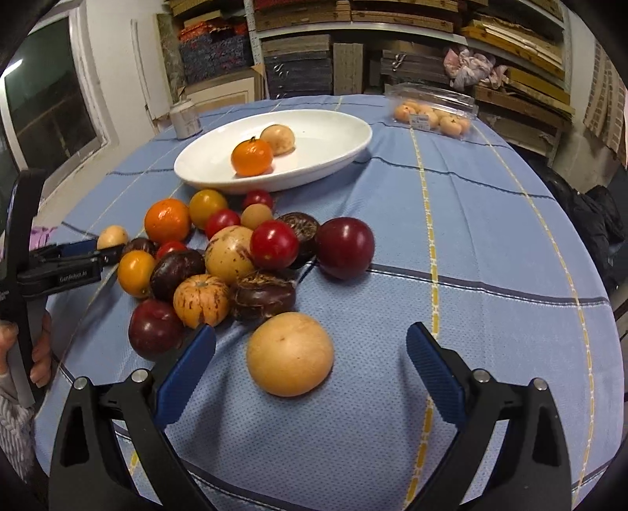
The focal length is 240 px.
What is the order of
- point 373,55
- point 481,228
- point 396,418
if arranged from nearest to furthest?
point 396,418, point 481,228, point 373,55

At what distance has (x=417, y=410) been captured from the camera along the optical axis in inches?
4.06

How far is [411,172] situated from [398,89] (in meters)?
0.250

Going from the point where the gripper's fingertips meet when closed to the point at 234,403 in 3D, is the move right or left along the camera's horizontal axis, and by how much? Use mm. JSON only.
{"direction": "left", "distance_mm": 44}

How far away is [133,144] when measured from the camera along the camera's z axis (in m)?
1.067

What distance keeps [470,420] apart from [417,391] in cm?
7.3

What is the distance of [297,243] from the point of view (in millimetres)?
149

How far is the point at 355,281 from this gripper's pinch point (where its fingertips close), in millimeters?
52

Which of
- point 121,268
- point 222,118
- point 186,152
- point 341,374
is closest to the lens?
point 341,374

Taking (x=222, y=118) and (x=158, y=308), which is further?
(x=222, y=118)

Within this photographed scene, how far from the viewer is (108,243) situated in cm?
18.7

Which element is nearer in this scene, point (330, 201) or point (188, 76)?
point (330, 201)

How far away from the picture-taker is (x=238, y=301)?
12.9 centimetres

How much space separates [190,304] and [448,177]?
29.2 cm

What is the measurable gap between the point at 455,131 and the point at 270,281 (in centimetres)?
41.7

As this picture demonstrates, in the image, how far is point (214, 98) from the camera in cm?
116.8

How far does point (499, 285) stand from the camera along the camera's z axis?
5.69 inches

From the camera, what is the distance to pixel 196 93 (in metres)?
1.159

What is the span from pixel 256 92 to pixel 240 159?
124.8 cm

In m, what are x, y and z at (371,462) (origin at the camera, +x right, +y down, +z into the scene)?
(0.031, 0.104, 0.088)

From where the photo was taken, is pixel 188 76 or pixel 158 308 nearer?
pixel 158 308

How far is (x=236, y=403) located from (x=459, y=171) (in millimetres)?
335

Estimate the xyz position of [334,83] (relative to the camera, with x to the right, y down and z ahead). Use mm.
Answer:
(136, -992, 1104)

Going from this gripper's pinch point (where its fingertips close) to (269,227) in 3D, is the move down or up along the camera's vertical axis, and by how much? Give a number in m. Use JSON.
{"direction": "up", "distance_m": 0.055}

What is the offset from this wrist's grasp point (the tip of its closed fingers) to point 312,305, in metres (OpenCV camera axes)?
(0.000, -0.006, 0.028)

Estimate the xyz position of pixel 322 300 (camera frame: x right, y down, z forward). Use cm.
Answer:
(0.8, 2.7, 15.9)

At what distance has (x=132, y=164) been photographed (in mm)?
403
